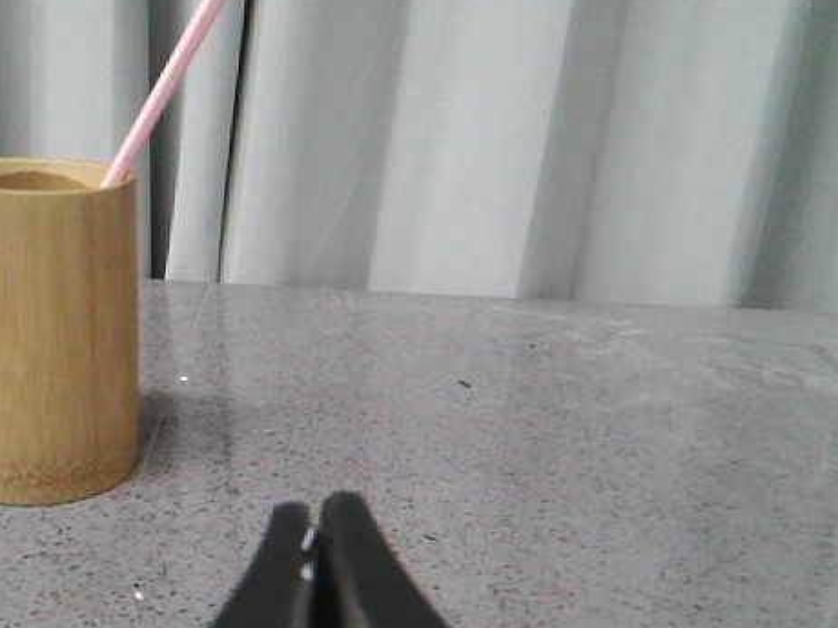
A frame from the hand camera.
(1) Moving sideways, through which edge could the bamboo cup at <33, 241> leave the frame after the shorter trip: right or left?
a. left
b. right
Solution: a.
(2) If the bamboo cup at <33, 241> were shoved to the right across the picture, would it head toward the middle or the edge?
a. the middle
b. the edge
Solution: a.
